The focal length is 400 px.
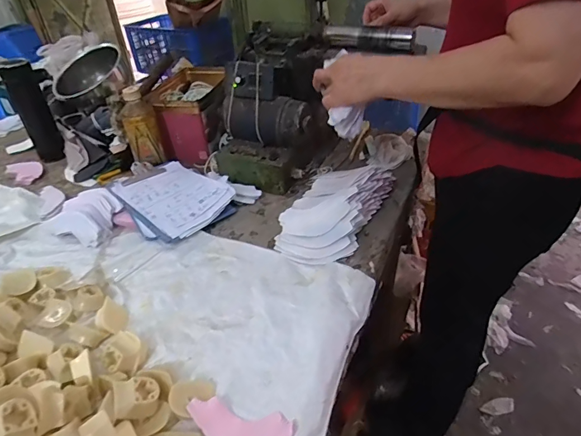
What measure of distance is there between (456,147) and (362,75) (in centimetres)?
22.2

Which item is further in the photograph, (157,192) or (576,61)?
(157,192)

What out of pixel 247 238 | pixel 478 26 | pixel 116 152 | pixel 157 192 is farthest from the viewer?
pixel 116 152

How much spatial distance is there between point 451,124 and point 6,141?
1.11 metres

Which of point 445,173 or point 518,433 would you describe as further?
point 518,433

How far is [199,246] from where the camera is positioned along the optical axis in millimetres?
662

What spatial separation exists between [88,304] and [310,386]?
0.33 metres

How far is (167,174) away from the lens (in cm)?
80.5

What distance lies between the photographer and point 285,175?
29.79 inches

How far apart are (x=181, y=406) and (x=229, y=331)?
11.9 cm

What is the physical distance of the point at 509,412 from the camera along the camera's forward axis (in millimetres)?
1090

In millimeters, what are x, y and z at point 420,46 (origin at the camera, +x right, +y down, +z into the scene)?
(241, -316, 730)

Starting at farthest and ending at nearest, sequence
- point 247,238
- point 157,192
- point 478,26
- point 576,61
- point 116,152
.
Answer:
point 116,152, point 157,192, point 247,238, point 478,26, point 576,61

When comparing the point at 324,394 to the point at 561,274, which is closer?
the point at 324,394

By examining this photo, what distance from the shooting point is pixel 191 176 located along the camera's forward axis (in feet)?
2.61

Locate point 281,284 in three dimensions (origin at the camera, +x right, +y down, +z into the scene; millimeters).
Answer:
(-14, 98, 586)

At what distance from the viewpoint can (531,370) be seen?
1.19m

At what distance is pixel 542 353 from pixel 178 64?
90.53 inches

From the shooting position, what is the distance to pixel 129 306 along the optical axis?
22.37 inches

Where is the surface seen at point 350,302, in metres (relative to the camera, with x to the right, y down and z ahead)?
(0.084, 0.117, 0.551)

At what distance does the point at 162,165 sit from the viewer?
82.9 cm

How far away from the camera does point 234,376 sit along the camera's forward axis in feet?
1.56

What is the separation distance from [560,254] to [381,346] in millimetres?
969
